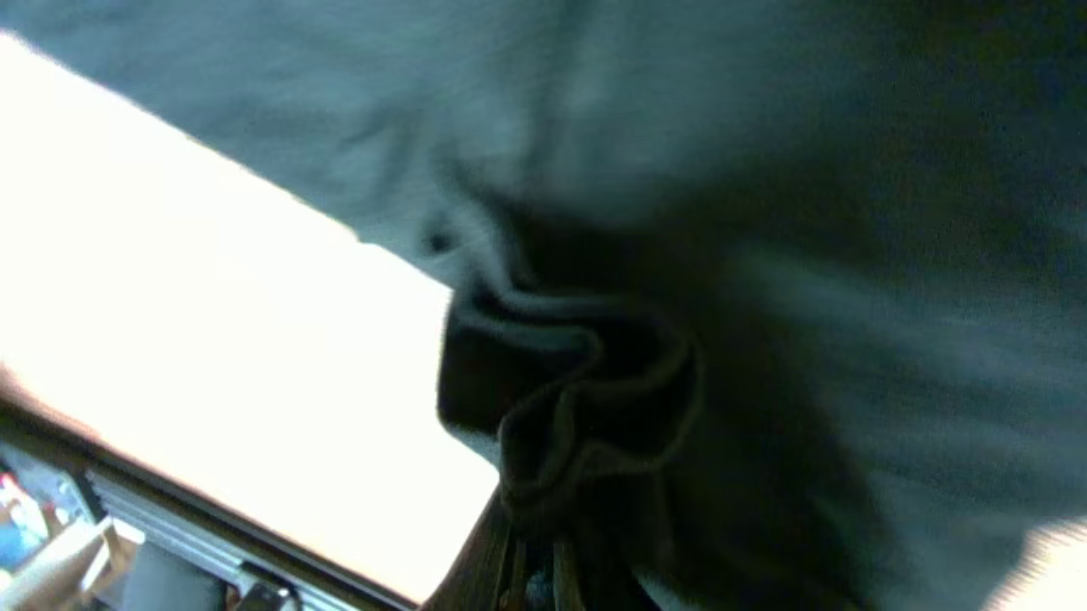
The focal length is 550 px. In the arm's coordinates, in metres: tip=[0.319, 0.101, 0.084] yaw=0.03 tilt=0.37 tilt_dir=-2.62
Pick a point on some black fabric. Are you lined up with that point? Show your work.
Black fabric: at (744, 192)
Where the gripper would land: (635, 265)
Gap right in the image ≈ 0.025 m
Gap up in the image ≈ 0.026 m
Image right, in the arm's axes = (cos(yaw), sin(yaw)) = (cos(0.03), sin(0.03)) = (1.000, 0.030)
Image up, in the arm's axes = (-sin(yaw), cos(yaw)) = (-0.030, 1.000)
Move = gap right × image right + gap up × image up = 0.025 × (1.000, 0.030) + 0.026 × (-0.030, 1.000) = (0.024, 0.027) m
New position = tip + move = (0.319, 0.101) + (0.024, 0.027) = (0.343, 0.128) m
Distance to move = √(0.024² + 0.027²) = 0.036 m
Lined up (within 0.02 m)? 0.036 ≥ 0.02, so no
